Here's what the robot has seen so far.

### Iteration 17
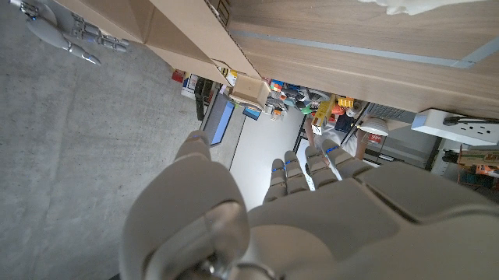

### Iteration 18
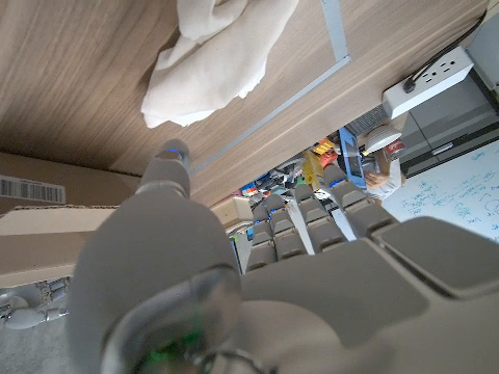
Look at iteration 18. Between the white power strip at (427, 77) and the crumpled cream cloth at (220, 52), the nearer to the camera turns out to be the crumpled cream cloth.
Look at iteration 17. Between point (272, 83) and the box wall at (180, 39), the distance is 20.0 inches.
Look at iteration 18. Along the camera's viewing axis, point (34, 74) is 8.2 inches out.
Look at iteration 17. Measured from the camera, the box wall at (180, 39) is 15.1 inches away.
